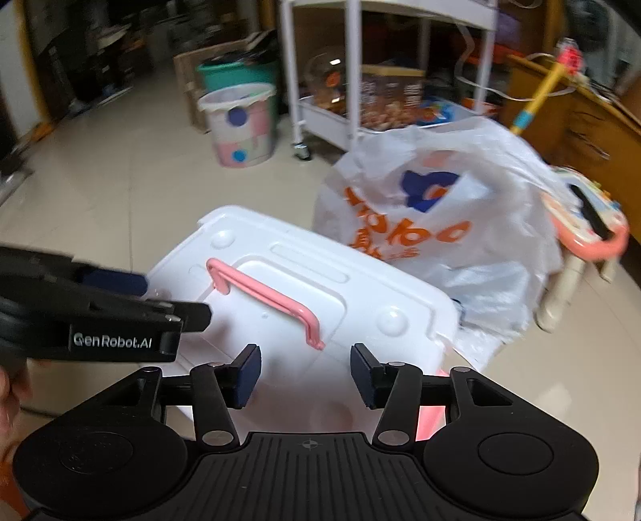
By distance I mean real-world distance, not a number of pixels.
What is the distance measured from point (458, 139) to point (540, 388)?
36.9cm

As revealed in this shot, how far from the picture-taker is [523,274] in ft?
1.005

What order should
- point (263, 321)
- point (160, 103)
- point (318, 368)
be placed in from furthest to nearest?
point (160, 103)
point (263, 321)
point (318, 368)

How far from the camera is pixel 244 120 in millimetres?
614

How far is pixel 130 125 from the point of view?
45.60 inches

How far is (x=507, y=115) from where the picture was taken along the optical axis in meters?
0.575

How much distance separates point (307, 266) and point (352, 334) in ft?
0.258

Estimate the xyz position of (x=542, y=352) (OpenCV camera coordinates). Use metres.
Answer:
(0.373, 0.114, 0.352)

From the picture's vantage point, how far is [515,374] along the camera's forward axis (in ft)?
1.109

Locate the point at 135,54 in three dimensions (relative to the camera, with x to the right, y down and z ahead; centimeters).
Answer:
(-219.6, -291.2, 254.9)

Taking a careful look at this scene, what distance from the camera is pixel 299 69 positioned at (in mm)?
559

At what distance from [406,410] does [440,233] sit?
0.255 meters

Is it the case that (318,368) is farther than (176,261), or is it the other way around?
(176,261)

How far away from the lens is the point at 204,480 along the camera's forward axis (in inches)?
1.69

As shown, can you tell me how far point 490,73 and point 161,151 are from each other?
120.9cm

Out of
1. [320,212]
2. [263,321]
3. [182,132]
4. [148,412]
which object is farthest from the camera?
[182,132]

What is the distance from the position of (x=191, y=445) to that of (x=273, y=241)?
247 millimetres

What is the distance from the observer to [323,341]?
0.218 m

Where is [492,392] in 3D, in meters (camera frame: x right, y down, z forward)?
(0.053, 0.032, 0.069)

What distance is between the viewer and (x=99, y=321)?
98 millimetres

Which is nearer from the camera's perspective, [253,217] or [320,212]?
[253,217]

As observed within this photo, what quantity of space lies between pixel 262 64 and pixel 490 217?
72.9 cm

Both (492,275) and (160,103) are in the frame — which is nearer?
(492,275)
